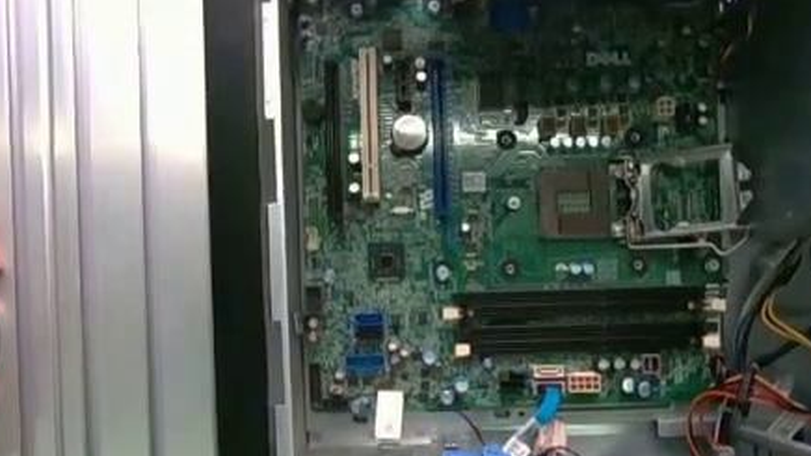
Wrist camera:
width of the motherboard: 249 millimetres
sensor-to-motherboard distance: 433 millimetres
